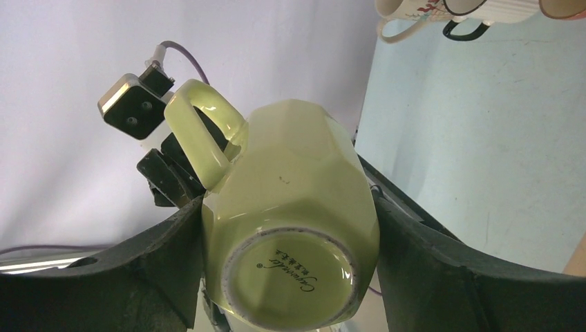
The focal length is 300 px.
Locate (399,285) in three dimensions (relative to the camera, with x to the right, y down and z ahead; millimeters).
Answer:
(36, 41, 102)

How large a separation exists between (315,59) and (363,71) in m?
0.147

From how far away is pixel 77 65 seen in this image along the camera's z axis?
2.017 ft

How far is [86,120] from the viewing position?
664 mm

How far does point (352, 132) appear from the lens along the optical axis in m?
0.888

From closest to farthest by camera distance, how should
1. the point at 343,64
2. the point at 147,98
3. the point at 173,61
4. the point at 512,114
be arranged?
the point at 147,98, the point at 512,114, the point at 173,61, the point at 343,64

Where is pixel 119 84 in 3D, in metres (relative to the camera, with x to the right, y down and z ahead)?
(-0.147, -0.068, 0.247)

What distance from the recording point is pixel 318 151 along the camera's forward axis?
117 mm

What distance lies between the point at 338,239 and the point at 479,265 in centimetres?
4.0

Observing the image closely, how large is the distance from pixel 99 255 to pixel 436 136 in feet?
1.849

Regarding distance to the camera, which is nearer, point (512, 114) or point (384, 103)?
point (512, 114)

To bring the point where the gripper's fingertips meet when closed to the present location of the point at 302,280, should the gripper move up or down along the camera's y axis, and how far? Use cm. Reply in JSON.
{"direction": "down", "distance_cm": 2.3}

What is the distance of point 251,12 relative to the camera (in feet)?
2.209

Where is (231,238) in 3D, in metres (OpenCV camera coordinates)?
(-0.021, 0.023, 0.095)

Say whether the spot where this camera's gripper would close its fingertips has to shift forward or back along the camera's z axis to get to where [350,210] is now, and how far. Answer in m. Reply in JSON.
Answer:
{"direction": "back", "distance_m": 0.047}

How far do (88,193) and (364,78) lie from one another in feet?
2.550

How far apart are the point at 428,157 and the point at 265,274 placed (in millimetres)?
531

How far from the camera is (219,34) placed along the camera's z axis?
0.673 m

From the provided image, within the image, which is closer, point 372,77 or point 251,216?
point 251,216

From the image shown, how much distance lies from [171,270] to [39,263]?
35.81 inches

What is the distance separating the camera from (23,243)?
0.744 m

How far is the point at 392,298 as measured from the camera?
11.0 centimetres

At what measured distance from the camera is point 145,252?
0.078 meters

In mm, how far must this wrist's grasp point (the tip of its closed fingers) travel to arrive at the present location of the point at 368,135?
643

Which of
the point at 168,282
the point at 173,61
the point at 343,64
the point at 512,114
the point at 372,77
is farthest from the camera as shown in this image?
the point at 343,64

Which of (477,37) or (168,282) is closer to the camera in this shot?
(168,282)

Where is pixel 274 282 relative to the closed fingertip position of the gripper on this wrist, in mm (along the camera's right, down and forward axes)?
(-6, 23, -46)
